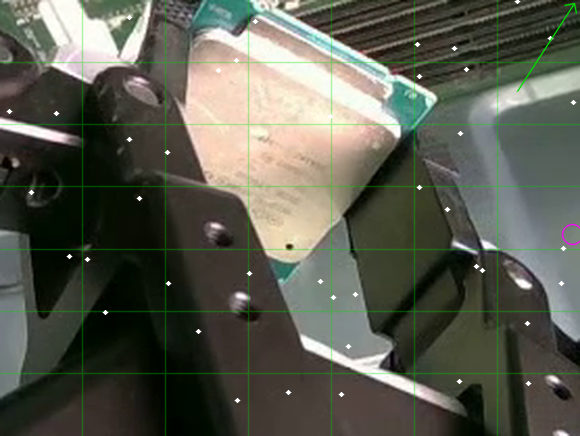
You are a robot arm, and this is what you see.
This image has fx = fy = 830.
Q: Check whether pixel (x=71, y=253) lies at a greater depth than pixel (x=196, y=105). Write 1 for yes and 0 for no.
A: 0
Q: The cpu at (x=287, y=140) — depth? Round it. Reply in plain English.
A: 15 cm.
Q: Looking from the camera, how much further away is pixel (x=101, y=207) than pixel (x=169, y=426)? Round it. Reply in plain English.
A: Something like 3 cm.
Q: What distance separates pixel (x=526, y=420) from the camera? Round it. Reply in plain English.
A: I'd say 9 cm.
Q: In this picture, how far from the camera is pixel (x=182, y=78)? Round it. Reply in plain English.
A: Roughly 13 cm from the viewpoint.
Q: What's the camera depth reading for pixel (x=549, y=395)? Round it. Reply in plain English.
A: Around 10 cm.
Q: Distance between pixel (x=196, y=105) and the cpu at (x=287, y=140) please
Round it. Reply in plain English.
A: My estimate is 2 cm.
